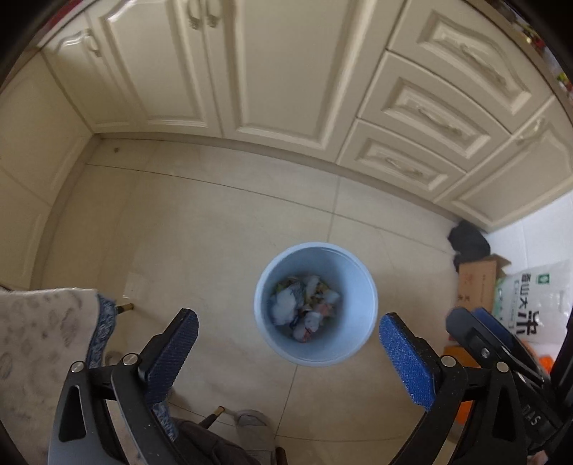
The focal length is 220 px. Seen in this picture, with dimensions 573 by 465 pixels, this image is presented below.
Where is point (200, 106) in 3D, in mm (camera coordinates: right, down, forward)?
(-239, -396, 489)

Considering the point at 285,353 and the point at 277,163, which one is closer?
the point at 285,353

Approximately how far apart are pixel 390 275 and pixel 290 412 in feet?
1.81

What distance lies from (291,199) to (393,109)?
0.43 metres

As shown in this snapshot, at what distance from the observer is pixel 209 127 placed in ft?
1.89

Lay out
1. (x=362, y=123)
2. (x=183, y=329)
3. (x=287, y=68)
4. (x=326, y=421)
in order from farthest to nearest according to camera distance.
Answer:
(x=326, y=421), (x=362, y=123), (x=287, y=68), (x=183, y=329)

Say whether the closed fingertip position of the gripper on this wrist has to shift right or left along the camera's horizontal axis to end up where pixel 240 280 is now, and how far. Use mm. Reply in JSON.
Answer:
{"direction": "left", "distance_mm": 140}

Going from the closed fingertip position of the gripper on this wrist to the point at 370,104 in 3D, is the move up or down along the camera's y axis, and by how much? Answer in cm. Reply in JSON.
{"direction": "up", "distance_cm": 35.6}

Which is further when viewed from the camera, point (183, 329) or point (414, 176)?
point (414, 176)

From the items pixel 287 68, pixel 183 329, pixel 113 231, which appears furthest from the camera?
pixel 113 231

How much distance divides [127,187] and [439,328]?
1.32m

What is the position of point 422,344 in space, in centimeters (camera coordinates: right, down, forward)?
(5.8, 4.0, 7.8)

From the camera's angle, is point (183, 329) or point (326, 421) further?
point (326, 421)

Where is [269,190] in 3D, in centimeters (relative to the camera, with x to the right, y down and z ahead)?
(-6.0, -20.3, 73.3)

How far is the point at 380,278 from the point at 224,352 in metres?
0.54

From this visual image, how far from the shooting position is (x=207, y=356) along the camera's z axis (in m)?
0.59

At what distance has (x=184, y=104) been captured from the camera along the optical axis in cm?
48.0

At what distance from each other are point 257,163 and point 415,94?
1.873 ft

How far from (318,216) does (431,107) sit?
0.48 meters

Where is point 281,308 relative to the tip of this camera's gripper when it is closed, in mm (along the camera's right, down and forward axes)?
(-14, 94, 369)

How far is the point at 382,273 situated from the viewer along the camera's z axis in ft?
2.29

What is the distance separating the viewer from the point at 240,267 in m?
0.67

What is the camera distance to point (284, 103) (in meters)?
0.45

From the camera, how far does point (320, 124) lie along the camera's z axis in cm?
49.6

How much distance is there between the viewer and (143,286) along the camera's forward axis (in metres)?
0.62

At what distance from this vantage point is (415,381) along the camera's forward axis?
69 millimetres

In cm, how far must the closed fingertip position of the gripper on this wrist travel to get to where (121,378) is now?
9.7
